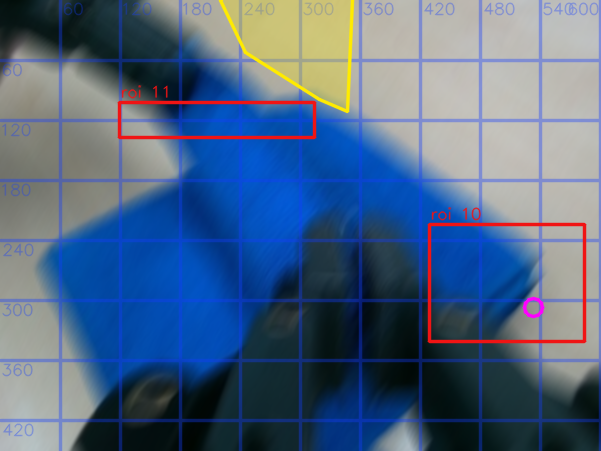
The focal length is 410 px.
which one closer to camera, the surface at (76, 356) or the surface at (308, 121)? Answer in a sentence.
Of the surface at (308, 121) and the surface at (76, 356), the one nearer the lens is the surface at (76, 356).
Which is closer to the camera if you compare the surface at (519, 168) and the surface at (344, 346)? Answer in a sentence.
Comparing the surface at (519, 168) and the surface at (344, 346), the smaller distance from the camera belongs to the surface at (344, 346).
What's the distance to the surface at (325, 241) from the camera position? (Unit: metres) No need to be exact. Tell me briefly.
The scene depth at the surface at (325, 241) is 0.09 metres.
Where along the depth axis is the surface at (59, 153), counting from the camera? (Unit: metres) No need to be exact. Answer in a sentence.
The z-distance from the camera to the surface at (59, 153) is 0.25 metres.
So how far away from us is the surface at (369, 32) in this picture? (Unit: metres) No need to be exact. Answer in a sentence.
From where the picture was taken, the surface at (369, 32) is about 0.30 metres away.
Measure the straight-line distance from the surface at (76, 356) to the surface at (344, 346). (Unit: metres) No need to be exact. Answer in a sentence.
The distance separating the surface at (76, 356) and the surface at (344, 346) is roughly 0.14 metres.
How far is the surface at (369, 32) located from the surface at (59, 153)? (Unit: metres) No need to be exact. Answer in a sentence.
The distance separating the surface at (369, 32) and the surface at (59, 153) is roughly 0.23 metres.
